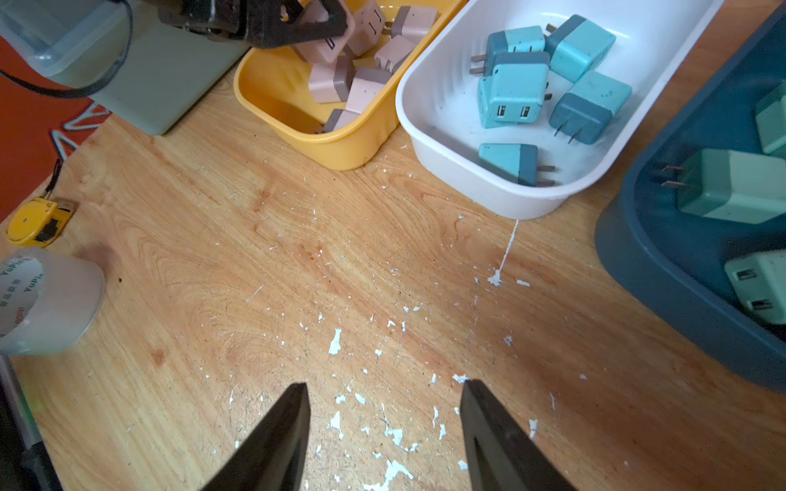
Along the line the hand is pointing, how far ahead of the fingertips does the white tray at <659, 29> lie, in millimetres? Approximately 241 mm.
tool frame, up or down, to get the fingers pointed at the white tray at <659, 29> For pointing at the white tray at <659, 29>, the required vertical shift in the end effector's frame is up.
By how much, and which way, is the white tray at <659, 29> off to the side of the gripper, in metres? Roughly 0.247 m to the right for the white tray at <659, 29>.
